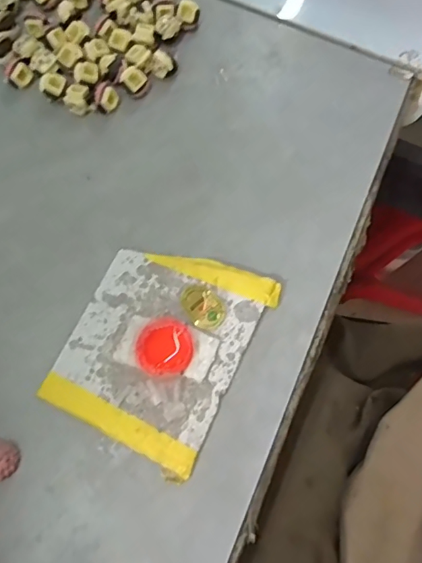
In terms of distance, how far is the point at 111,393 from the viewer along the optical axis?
26.4 cm

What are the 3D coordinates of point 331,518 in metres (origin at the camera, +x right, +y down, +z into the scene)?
(0.083, 0.163, 0.338)

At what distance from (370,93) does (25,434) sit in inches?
11.38

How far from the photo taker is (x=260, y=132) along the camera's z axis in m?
0.304

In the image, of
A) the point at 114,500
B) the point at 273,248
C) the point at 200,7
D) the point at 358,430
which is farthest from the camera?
the point at 358,430

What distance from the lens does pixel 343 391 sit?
1.330 feet

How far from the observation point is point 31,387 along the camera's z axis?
0.866 ft

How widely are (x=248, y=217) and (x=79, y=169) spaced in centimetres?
10.6

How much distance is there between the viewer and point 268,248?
0.939 feet

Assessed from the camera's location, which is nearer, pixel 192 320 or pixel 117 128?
pixel 192 320

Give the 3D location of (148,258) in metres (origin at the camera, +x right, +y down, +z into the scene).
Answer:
(-0.036, -0.014, 0.283)

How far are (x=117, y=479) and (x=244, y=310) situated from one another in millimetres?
111

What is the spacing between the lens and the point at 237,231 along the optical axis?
0.288 m

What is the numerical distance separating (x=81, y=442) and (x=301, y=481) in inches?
6.53

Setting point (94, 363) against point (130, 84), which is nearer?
point (94, 363)

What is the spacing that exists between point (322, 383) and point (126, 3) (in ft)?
1.019

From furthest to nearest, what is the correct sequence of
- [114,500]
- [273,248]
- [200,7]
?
[200,7] > [273,248] > [114,500]

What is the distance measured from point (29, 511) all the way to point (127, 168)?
0.194 meters

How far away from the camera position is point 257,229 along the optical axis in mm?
288

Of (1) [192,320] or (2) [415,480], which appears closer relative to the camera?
(1) [192,320]

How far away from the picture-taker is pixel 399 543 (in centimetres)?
29.4

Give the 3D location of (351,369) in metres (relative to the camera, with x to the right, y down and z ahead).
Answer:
(0.125, 0.079, 0.438)

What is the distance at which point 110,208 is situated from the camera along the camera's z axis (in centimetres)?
29.1
